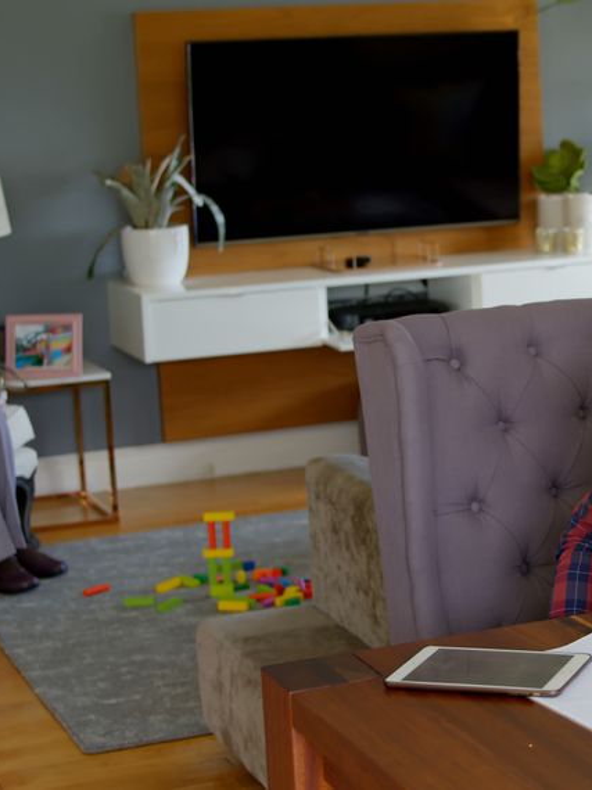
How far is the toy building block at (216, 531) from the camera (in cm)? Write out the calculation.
Endpoints: (221, 510), (221, 555)
Physical span ≈ 12.3 cm
Span in pixels = 555 − 510 = 45 px
Focal length ≈ 1620 px
Depth = focal length × physical span ÷ span in pixels = 1620 × 12.3 ÷ 45 = 442.8 cm
